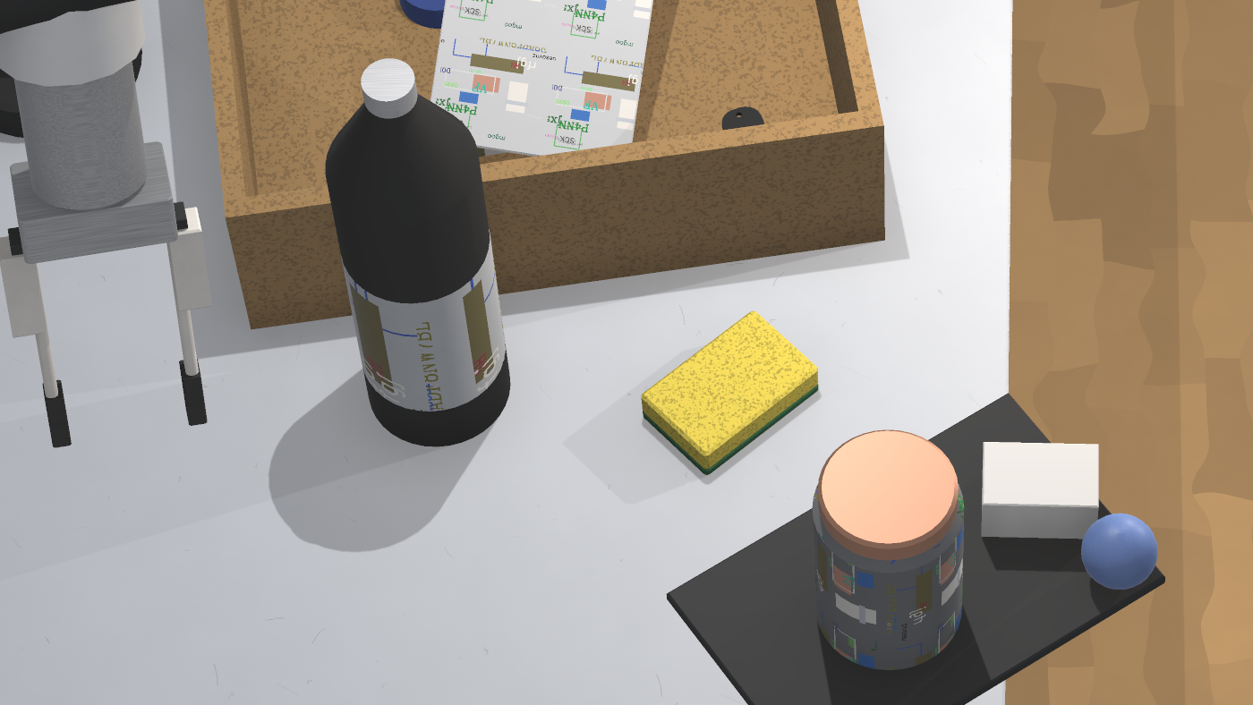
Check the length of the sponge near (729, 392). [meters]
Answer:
0.10
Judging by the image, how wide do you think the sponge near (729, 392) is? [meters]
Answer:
0.06
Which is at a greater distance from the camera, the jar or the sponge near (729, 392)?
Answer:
sponge
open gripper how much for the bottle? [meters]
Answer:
0.09
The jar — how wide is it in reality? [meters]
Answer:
0.07
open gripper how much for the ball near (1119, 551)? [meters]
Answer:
0.04
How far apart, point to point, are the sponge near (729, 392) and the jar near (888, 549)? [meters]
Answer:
0.48
